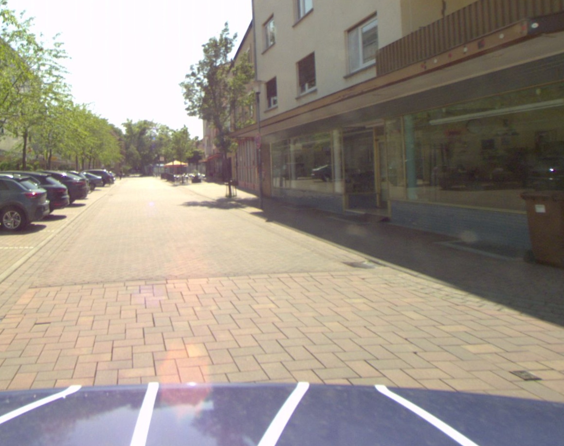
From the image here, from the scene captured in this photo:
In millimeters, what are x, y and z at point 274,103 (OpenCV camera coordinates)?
(-491, -6398, 24047)

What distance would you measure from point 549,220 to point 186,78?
19061 mm

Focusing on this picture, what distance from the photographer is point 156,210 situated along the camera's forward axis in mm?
17015

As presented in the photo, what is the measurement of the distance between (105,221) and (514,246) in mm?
10771

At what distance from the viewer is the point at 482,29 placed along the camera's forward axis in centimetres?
827

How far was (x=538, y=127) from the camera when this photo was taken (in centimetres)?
1520

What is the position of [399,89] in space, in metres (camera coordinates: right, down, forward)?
(2.16, -2.62, 9.35)

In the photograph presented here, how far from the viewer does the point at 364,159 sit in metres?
24.1

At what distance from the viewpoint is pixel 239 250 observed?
9.43 metres

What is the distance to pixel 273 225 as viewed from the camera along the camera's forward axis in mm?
13271

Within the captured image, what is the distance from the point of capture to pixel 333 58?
47.9ft

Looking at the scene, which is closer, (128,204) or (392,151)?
(392,151)

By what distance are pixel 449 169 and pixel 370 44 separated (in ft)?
15.2

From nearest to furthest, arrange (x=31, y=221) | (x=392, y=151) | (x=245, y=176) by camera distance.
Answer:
(x=31, y=221) → (x=392, y=151) → (x=245, y=176)

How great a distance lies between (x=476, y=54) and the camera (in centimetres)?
724

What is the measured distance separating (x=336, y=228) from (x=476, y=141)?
5.98 meters

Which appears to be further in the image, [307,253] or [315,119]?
[315,119]

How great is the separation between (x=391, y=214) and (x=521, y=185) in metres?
3.15

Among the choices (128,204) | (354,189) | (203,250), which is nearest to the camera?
(203,250)

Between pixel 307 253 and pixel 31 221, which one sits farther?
pixel 31 221

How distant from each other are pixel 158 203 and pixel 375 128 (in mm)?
10569

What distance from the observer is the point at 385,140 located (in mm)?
12379

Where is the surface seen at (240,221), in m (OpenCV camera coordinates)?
(-1.40, -0.05, 14.28)
